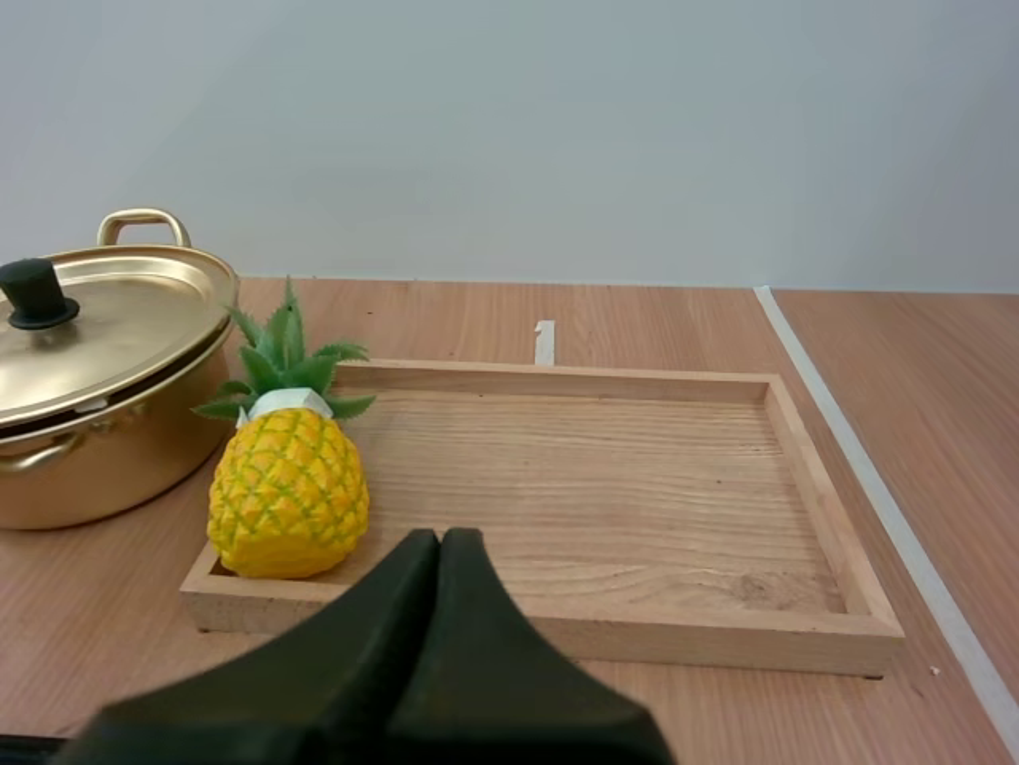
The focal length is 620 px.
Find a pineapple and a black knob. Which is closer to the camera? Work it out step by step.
Pineapple: at (288, 494), depth ~ 21.7 cm
Black knob: at (29, 286), depth ~ 27.3 cm
Depths: 21.7 < 27.3
Closer to the camera: pineapple
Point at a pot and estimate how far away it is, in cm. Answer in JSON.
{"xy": [115, 330], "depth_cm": 28.3}
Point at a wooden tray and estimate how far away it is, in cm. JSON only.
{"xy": [659, 513], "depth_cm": 27.7}
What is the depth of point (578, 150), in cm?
42.3
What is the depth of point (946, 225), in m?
0.437
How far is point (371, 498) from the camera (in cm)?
28.6
